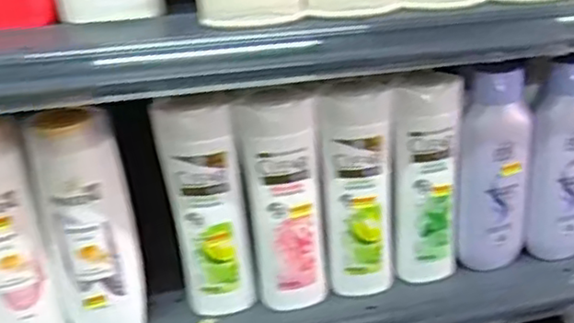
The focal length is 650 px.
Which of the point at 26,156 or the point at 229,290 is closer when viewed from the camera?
the point at 26,156

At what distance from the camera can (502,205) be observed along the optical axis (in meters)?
0.651

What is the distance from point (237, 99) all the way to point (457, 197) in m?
0.238

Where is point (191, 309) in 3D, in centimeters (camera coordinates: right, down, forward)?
(-8.9, 14.5, 67.0)

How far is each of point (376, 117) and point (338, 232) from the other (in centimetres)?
12.2

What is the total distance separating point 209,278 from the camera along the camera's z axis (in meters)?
0.643

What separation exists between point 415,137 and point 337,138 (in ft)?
0.239

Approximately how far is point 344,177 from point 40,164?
25.5cm

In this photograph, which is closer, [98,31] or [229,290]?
[98,31]

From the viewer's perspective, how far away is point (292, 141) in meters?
0.584

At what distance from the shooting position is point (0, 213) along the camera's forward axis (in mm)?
580

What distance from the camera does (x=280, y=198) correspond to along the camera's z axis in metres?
0.596

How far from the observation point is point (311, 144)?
59.1 centimetres

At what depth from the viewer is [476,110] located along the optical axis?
0.607 meters

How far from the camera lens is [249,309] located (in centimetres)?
66.6

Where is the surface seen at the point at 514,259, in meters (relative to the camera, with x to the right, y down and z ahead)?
(0.244, 0.106, 0.671)

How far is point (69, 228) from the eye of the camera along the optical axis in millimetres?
595

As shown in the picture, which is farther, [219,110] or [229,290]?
[229,290]

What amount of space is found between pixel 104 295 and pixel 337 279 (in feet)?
0.707

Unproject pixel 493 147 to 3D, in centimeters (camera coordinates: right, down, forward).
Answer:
(20.7, -1.4, 62.9)

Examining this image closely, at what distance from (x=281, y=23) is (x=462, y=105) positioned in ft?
0.632
